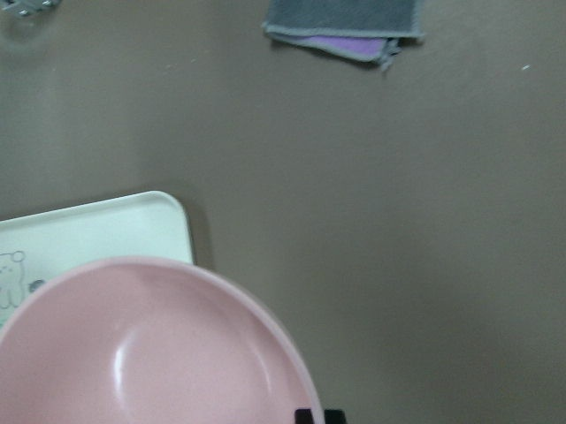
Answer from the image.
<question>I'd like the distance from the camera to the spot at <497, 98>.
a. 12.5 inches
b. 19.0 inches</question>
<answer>a.</answer>
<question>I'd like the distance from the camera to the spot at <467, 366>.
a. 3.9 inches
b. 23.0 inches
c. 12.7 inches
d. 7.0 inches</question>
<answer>c.</answer>
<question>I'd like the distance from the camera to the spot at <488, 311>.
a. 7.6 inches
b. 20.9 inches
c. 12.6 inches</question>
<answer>c.</answer>
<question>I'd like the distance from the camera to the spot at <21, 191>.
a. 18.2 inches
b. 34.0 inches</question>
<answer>a.</answer>
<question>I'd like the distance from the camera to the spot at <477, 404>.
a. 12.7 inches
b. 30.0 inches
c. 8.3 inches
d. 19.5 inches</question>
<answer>a.</answer>
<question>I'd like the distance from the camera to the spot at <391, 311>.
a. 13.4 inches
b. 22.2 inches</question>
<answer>a.</answer>
